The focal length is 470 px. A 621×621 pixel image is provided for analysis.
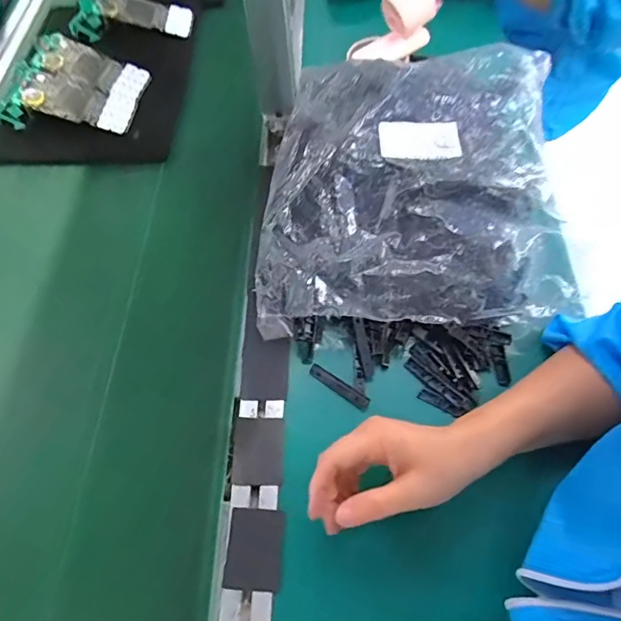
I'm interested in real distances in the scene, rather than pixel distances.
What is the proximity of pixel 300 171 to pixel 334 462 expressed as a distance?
308 mm

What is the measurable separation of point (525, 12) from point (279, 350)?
2.174 ft

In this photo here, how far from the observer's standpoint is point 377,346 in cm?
45.9

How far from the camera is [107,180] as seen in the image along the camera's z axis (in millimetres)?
614

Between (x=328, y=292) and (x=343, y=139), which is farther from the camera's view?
(x=343, y=139)

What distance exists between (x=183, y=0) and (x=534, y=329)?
2.361ft

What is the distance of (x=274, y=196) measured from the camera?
0.51 m

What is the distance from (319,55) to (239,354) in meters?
0.76

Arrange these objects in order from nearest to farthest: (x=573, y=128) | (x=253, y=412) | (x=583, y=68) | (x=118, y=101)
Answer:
(x=253, y=412) → (x=118, y=101) → (x=583, y=68) → (x=573, y=128)

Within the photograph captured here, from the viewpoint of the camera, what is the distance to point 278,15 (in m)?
0.46

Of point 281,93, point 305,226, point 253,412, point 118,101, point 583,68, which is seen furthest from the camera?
point 583,68

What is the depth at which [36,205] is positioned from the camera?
0.61 m

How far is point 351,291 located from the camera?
0.45 metres

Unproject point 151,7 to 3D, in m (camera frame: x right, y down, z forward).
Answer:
(-0.241, -0.460, 0.717)

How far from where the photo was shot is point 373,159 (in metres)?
0.47

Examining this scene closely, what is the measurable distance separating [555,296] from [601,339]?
7.7cm

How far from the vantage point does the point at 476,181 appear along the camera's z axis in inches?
18.10

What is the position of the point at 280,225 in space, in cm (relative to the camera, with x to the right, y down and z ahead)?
(-3.2, -8.9, 49.6)

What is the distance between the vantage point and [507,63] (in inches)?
20.51

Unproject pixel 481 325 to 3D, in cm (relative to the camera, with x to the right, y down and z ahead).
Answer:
(16.0, 1.4, 44.1)

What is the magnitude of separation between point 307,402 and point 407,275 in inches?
6.00

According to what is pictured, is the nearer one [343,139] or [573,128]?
[343,139]

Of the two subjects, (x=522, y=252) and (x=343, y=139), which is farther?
(x=343, y=139)
